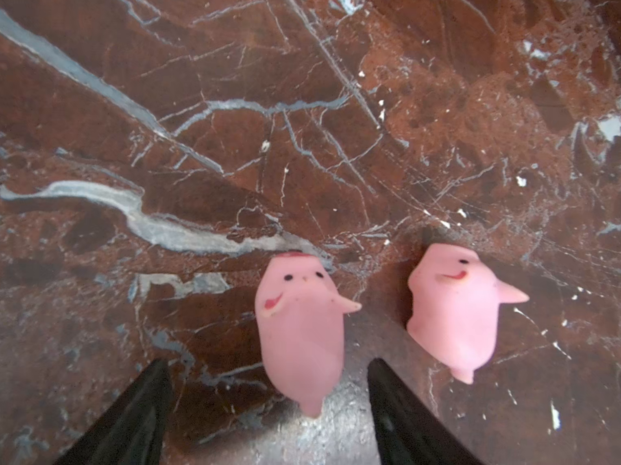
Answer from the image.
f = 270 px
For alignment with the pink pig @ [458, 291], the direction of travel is right.
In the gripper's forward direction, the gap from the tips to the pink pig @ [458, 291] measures 18mm.
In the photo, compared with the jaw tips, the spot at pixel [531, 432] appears lower.
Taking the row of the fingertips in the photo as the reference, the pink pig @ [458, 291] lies above it.
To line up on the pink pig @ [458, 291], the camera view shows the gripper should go up.
